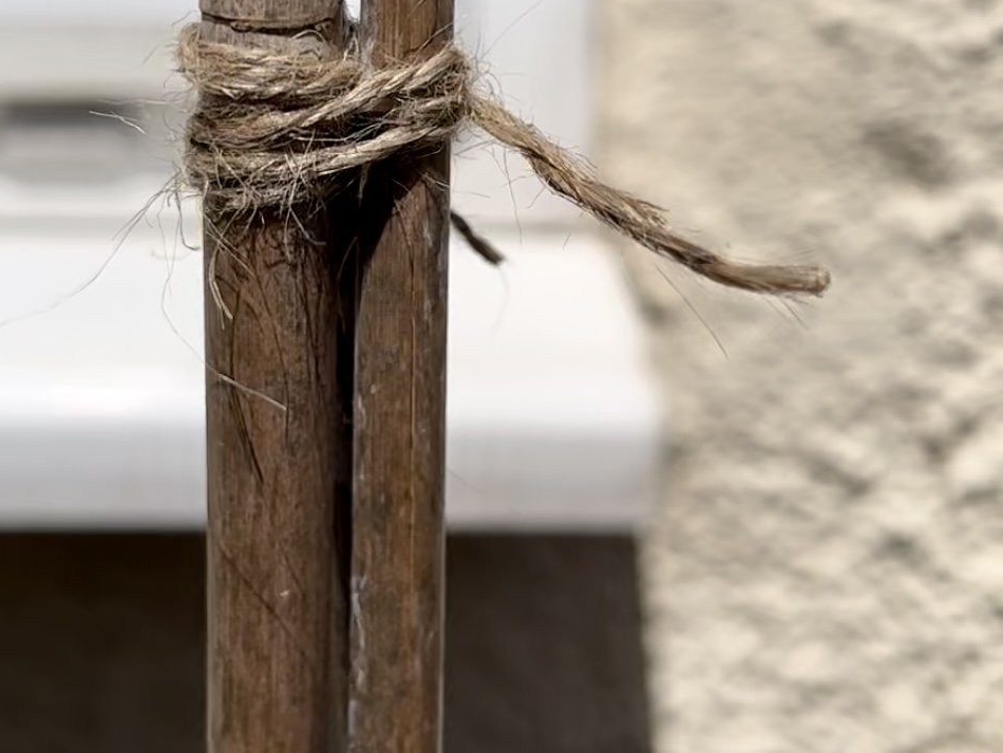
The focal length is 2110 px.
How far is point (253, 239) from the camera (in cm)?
20.8
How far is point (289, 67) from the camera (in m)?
0.201
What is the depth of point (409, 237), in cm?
20.8
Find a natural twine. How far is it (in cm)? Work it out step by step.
Location: (384, 118)
Endpoints: (182, 74), (824, 271)
Size in the image = √((824 - 182)² + (271 - 74)²) = 672 px
True size ≈ 6.5 cm
Depth = focal length × true size / size in the image = 2110 × 6.5 / 672 = 20.4 cm
